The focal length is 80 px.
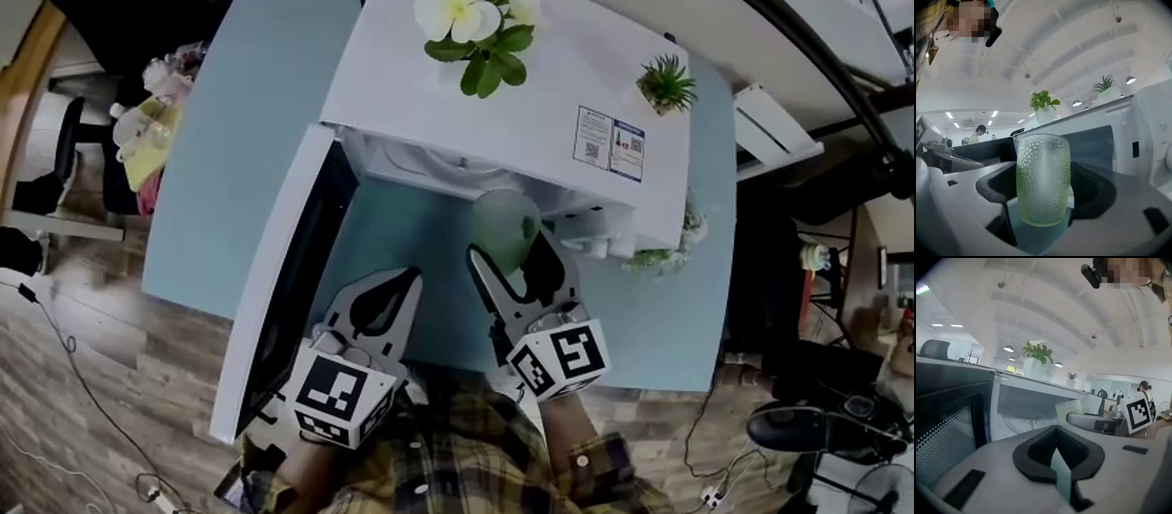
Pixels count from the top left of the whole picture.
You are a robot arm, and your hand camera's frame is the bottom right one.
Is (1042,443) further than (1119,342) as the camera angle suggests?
No

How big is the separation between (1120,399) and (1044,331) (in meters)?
4.661

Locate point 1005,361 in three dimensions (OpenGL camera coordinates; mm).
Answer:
(-2956, 1841, -5438)

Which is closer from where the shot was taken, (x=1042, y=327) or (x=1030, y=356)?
(x=1030, y=356)

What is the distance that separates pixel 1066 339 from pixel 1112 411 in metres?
4.216

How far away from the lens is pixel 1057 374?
5.462m

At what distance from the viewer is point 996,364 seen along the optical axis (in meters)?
5.138

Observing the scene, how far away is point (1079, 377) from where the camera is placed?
4.493m

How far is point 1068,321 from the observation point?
238.1cm

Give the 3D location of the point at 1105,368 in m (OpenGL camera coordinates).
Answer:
(3.053, 0.912, -2.977)

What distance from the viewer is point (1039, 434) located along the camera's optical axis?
82 mm

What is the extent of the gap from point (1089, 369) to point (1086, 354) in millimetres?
938

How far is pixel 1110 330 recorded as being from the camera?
1.793 metres

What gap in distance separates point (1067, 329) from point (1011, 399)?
3.741 metres

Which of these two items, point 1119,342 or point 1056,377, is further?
point 1056,377

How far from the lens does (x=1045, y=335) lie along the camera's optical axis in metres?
3.508

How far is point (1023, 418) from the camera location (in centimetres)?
36.2
